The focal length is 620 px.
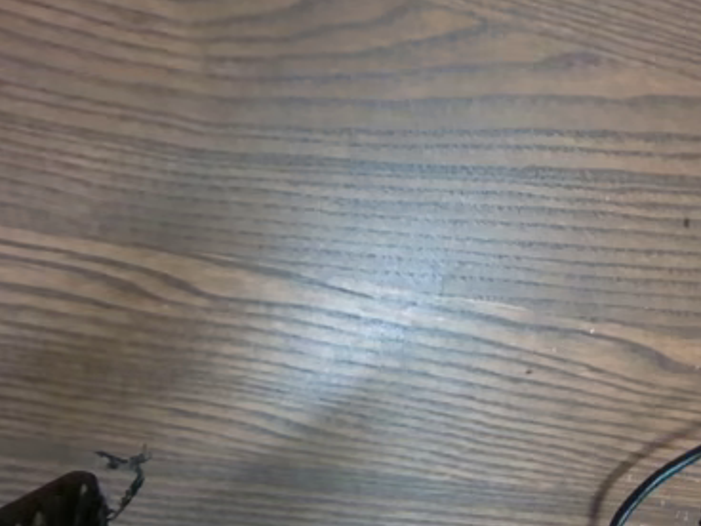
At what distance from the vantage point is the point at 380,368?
0.24 m

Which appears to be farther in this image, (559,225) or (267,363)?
(559,225)

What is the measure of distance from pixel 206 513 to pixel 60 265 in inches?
4.02

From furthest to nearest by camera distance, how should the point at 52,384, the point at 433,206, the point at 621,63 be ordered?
1. the point at 621,63
2. the point at 433,206
3. the point at 52,384

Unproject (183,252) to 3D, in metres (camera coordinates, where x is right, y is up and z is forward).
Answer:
(-0.060, 0.004, 0.235)

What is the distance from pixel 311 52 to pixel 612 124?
0.13 metres

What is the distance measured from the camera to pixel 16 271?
22.6 cm

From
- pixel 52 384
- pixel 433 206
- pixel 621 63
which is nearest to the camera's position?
pixel 52 384

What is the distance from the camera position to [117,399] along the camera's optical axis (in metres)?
0.23

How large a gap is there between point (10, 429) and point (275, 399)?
8.9cm

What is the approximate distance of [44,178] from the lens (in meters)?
0.23

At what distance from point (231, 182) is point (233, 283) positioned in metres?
0.04

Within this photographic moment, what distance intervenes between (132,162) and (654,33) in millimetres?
234

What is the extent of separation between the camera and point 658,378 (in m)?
0.26

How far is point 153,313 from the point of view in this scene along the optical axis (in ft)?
0.76

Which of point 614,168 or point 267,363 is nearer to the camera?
point 267,363

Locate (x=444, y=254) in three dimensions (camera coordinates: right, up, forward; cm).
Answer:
(3.9, 0.3, 24.9)

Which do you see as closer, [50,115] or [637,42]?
[50,115]

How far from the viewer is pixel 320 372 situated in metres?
0.24

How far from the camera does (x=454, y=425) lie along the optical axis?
24.1cm

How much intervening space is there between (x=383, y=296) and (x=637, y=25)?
173 millimetres

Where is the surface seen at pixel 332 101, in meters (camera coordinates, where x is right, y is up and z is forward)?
(-0.006, 0.063, 0.250)

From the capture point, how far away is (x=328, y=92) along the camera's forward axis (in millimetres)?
250
